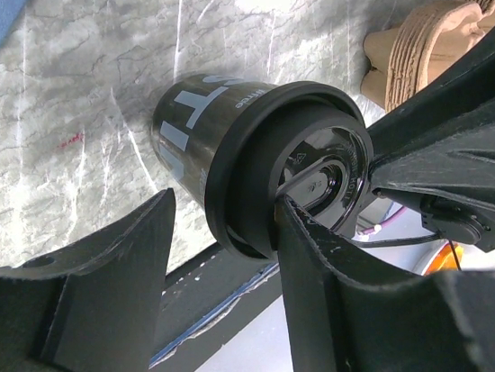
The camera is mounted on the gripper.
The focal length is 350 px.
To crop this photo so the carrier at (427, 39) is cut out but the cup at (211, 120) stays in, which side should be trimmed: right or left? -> Right
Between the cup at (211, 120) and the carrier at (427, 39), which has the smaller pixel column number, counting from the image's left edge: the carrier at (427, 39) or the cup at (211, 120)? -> The cup
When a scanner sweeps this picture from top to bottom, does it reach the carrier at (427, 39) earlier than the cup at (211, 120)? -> Yes
